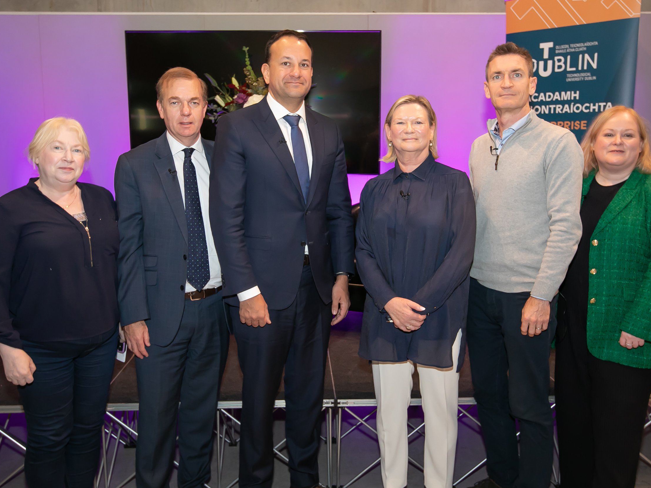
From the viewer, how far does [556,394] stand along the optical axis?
235cm

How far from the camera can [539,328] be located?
7.05 ft

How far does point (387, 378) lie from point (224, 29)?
4.47 m

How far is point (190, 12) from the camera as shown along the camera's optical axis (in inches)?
215

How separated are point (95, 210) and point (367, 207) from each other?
1.13 m

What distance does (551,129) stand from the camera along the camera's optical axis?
7.17ft

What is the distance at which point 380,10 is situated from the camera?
5.50m

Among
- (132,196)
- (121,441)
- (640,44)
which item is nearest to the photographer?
(132,196)

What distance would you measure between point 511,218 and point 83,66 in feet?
16.6

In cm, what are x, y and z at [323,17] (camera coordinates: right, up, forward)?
(-2, 235, 539)

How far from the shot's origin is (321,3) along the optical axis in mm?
5458

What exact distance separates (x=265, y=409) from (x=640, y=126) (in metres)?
1.99

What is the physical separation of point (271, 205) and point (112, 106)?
4260mm

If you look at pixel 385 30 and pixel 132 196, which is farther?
pixel 385 30

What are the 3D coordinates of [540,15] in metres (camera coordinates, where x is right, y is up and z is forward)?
(1.54, 1.64, 3.71)

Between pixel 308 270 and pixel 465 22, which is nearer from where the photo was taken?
pixel 308 270

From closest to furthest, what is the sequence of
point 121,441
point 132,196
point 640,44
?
1. point 132,196
2. point 121,441
3. point 640,44

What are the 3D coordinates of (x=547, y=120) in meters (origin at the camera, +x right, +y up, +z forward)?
(1.64, 0.91, 3.83)

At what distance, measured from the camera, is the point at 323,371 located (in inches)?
94.1

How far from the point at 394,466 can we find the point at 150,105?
466cm

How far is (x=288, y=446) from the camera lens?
242cm

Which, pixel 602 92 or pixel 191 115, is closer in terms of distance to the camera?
pixel 191 115

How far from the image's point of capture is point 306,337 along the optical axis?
2309mm
